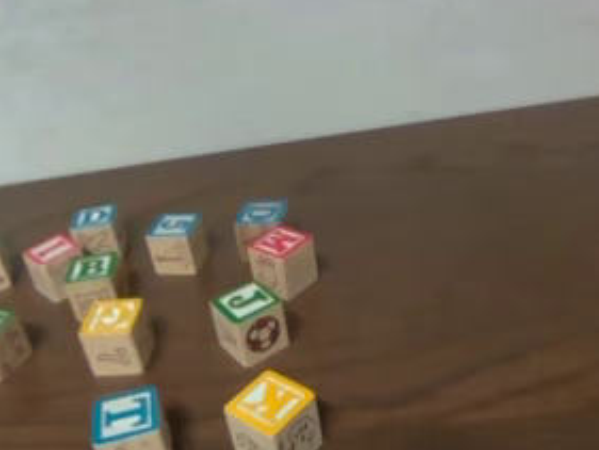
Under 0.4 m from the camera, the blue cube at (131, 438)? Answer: Yes.
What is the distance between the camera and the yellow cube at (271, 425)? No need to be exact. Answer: 0.29 m.
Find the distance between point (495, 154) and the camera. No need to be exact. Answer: 0.55 m.
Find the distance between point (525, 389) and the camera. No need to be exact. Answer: 0.33 m.
